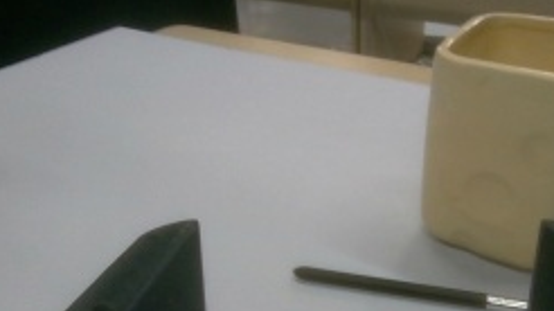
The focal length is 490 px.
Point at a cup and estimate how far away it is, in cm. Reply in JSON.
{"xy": [532, 73], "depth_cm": 20.1}
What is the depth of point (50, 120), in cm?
43.5
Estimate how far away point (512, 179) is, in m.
0.23
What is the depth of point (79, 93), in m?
0.48
